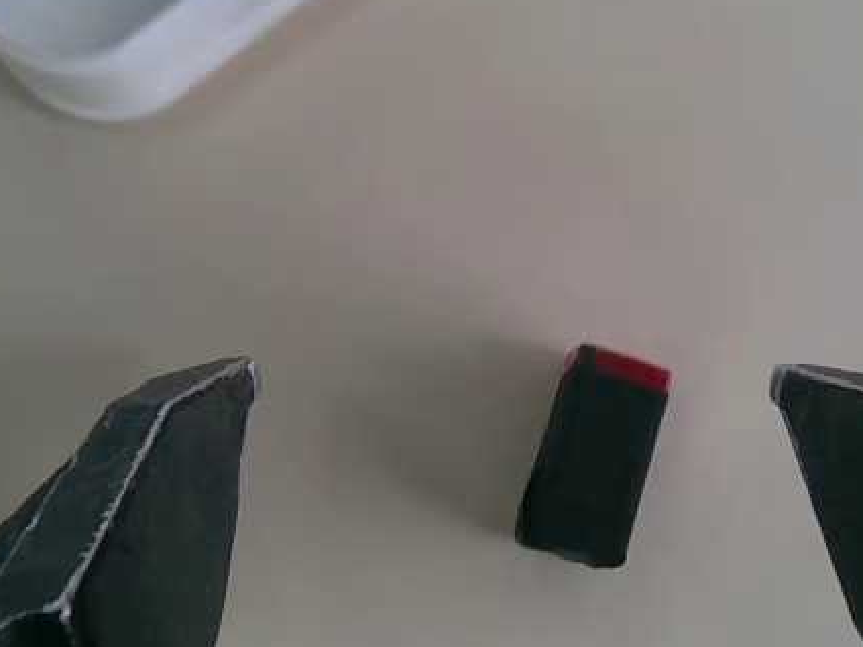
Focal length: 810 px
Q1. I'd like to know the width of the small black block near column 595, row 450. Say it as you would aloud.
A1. sixteen millimetres

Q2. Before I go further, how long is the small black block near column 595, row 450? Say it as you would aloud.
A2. thirty millimetres

